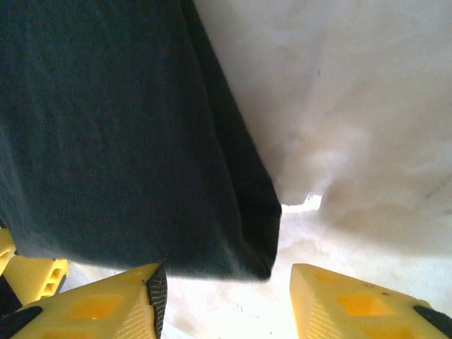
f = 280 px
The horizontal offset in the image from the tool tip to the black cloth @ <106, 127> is 4.9 centimetres left.
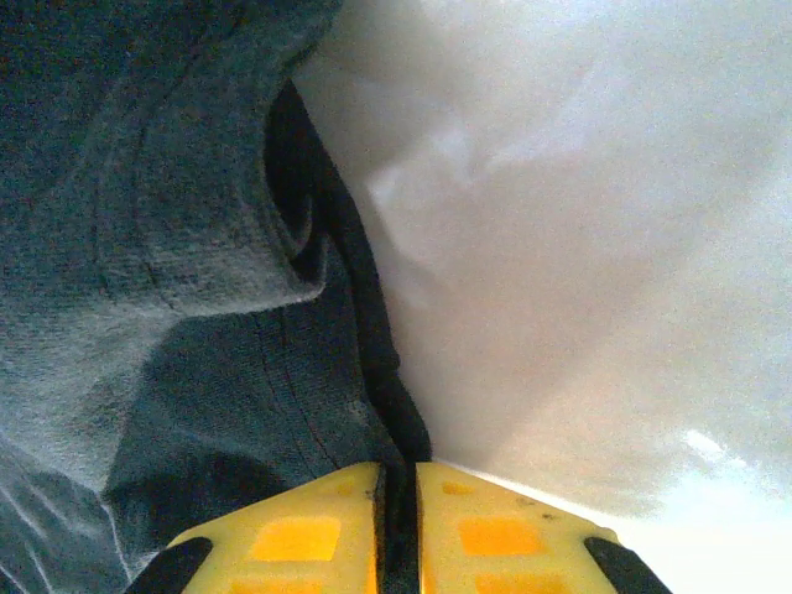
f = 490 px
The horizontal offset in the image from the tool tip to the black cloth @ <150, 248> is 3.7 centimetres left.
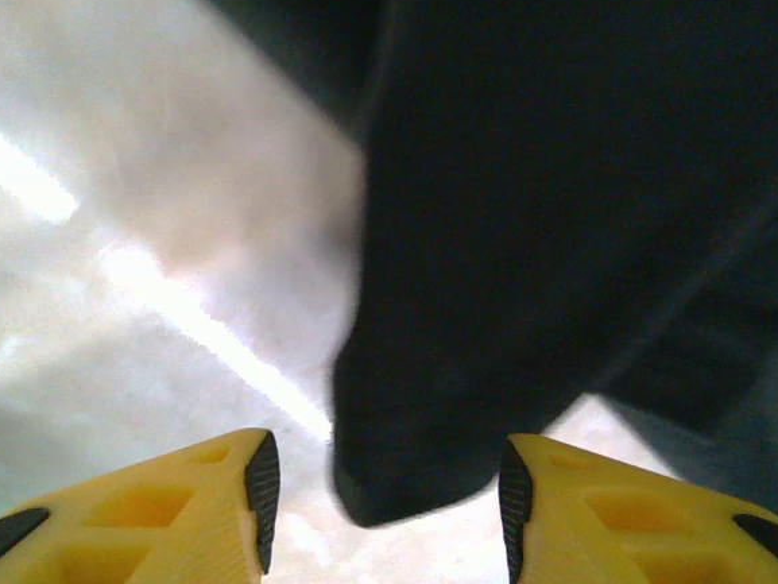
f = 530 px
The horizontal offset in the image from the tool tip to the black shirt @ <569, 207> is 4.8 centimetres right.
